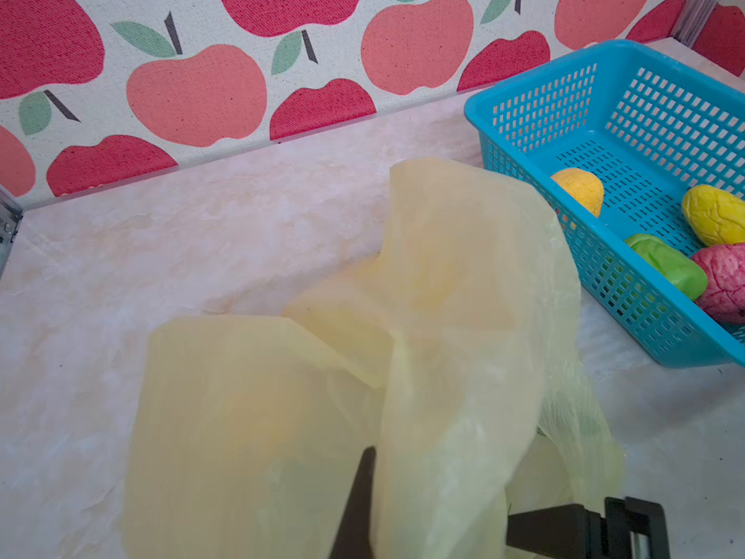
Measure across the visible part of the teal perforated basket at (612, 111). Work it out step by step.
Real size ≈ 27.3 cm
Edges: (624, 327), (737, 92)
Apparent size = sqrt((737 - 624)^2 + (327 - 92)^2) = 261 px
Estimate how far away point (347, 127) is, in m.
0.571
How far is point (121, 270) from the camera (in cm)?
44.4
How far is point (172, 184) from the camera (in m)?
0.526
